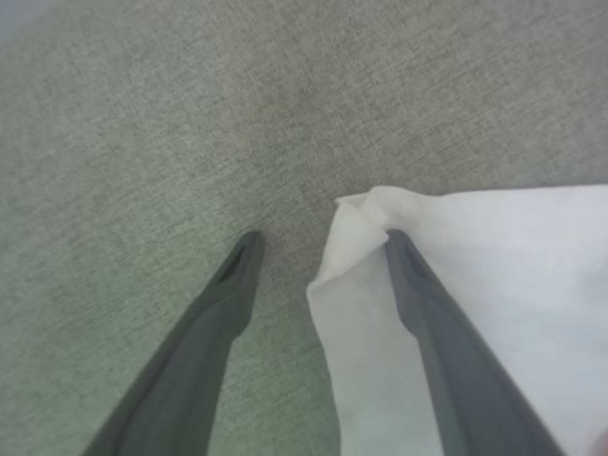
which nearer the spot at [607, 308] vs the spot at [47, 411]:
the spot at [607, 308]
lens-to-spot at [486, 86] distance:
8.7 centimetres
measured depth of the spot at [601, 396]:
8.7 centimetres
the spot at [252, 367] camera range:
10.5 centimetres
